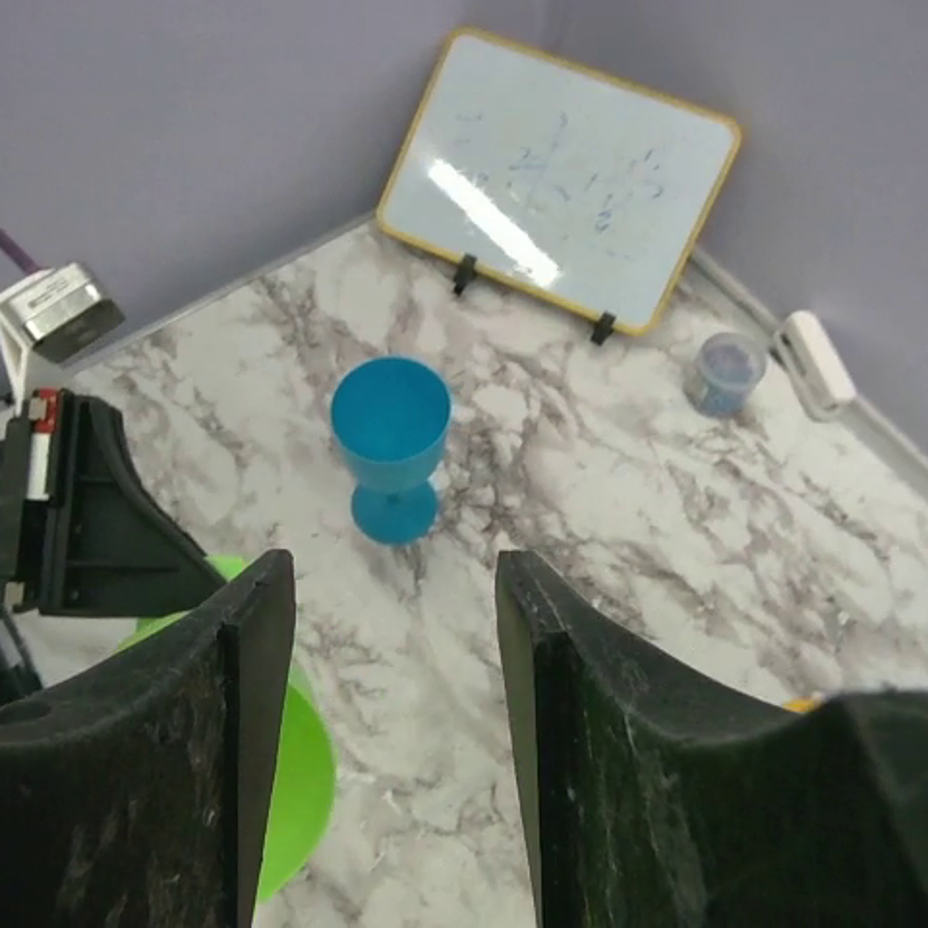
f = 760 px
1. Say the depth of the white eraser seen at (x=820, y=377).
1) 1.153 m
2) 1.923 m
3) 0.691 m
3
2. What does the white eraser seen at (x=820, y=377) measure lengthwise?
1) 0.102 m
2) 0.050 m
1
